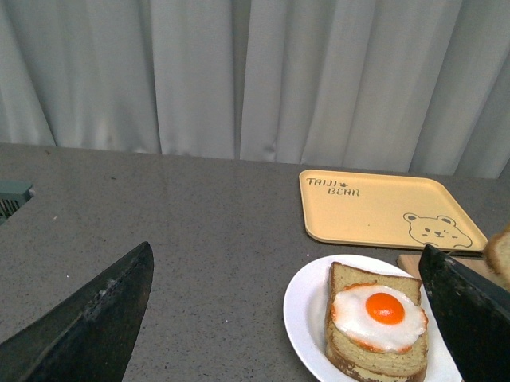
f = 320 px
i need the depth for the plate at [305, 298]
Answer: 394 mm
what's the in-plane offset to the plate at [305, 298] from the tool tip's line
Answer: 53 mm right, 241 mm down
Determine the vertical component, in the gripper camera image, of the slice at [365, 365]'s offset from the gripper's pointing line.
Answer: 226 mm down
if the hand moves 60 mm straight ahead, does it still fall short of the slice at [365, 365]
Answer: yes
Side offset from my fingertips to the slice at [365, 365]?
Answer: 96 mm right
